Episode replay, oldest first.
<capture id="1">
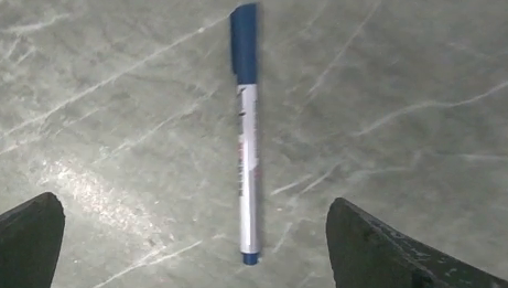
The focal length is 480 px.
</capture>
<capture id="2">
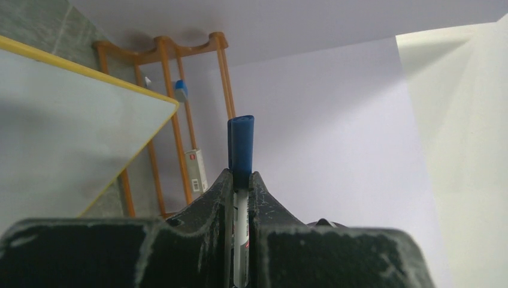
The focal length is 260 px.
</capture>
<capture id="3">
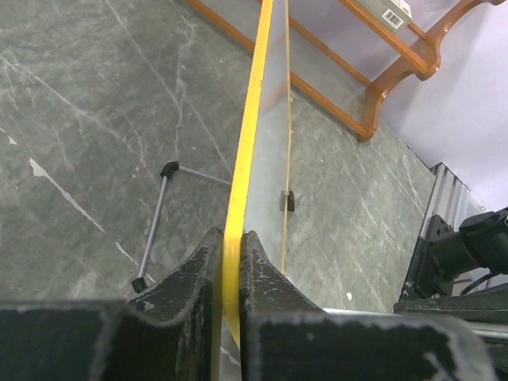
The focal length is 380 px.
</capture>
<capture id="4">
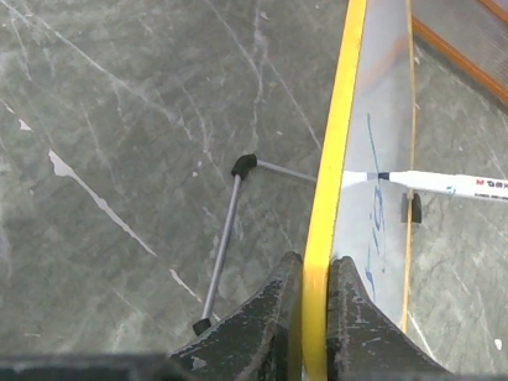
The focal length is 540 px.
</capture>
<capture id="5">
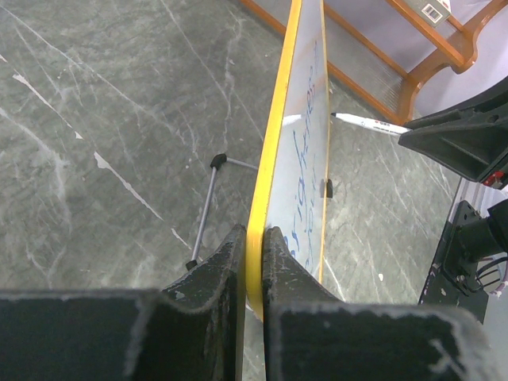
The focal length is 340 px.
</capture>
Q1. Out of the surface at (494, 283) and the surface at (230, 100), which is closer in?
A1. The surface at (230, 100) is in front.

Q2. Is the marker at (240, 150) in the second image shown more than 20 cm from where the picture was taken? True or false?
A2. false

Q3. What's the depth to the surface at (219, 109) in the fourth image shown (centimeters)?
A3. 45.9 cm or so.

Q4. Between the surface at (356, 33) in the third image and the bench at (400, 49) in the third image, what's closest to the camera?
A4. It's the bench at (400, 49) in the third image.

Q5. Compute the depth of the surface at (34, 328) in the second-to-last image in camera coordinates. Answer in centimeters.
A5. About 33.0 cm from the camera.

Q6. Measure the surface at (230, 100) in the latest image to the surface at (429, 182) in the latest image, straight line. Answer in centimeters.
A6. 40.8 cm

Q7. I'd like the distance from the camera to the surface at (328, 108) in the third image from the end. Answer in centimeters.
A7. 66.6 cm.

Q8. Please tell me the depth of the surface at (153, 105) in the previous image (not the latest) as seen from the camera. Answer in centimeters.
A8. Roughly 43.5 cm.

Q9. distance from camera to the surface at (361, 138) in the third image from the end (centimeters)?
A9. Looks like 69.5 cm.

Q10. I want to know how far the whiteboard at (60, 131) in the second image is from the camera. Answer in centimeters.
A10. About 23.2 cm.

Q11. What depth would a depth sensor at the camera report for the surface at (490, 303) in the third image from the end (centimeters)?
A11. It's about 16.7 cm away.

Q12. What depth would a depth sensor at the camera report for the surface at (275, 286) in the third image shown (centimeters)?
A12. The surface at (275, 286) in the third image shown sits about 8.8 cm away.

